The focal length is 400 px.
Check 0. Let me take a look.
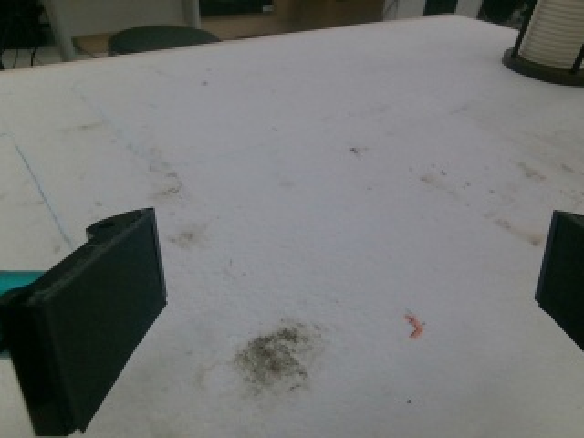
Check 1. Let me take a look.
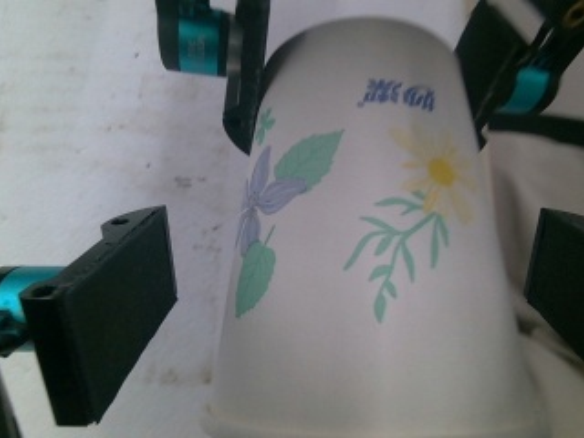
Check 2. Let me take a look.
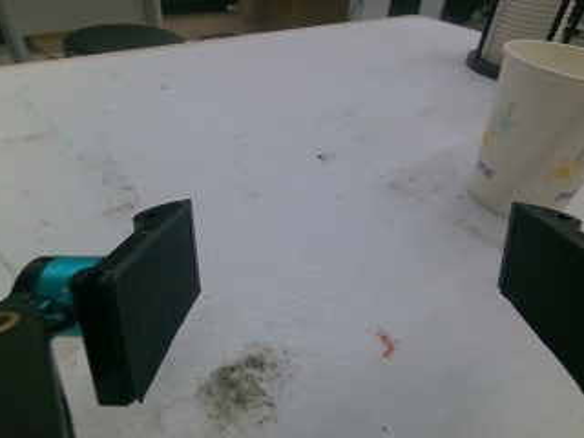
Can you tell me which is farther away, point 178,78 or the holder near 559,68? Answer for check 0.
The holder near 559,68

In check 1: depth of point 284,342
0.065 meters

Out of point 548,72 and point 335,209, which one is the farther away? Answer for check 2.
Point 335,209

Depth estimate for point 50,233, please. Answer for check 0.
0.186 meters

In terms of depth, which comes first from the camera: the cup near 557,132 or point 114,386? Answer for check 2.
Point 114,386

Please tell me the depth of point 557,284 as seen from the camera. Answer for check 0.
0.088 meters

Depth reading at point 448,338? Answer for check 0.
0.148 meters

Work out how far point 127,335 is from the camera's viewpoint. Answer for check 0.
0.080 meters

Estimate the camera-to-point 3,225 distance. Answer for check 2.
0.185 meters

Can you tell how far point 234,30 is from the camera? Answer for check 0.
2.247 meters

